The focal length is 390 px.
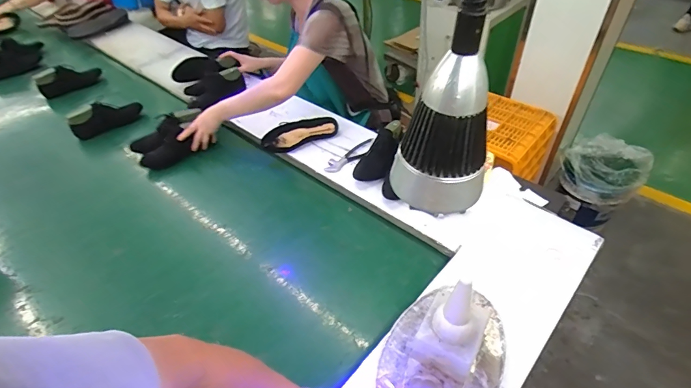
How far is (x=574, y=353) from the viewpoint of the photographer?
1.477 m

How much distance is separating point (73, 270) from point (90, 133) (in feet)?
2.706

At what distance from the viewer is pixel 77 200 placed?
129.9 cm

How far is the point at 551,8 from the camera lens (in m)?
1.475

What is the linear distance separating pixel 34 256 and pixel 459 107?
1331 mm

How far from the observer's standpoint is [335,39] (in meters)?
1.262

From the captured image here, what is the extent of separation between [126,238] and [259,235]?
40.4 centimetres

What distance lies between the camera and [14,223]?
3.942ft

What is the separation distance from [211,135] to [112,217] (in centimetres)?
39.9

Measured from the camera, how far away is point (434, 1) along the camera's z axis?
177.0 cm

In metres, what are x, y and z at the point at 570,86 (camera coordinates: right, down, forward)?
(0.905, -0.429, 1.560)

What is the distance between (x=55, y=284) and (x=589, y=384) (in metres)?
1.734

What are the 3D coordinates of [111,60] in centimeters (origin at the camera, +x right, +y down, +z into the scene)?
(-123.8, -70.5, 211.0)

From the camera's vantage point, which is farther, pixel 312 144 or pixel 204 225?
pixel 312 144

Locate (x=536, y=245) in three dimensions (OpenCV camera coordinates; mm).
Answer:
(450, 122, 895)

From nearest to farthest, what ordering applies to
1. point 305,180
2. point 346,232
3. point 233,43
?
point 346,232 → point 305,180 → point 233,43

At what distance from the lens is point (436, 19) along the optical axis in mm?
1807

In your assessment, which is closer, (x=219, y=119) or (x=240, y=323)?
(x=240, y=323)

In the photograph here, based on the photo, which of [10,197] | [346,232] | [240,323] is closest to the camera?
[240,323]

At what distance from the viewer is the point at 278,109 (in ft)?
4.590

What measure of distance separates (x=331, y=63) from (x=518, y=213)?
2.504 ft

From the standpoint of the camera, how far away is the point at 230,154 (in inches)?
51.22
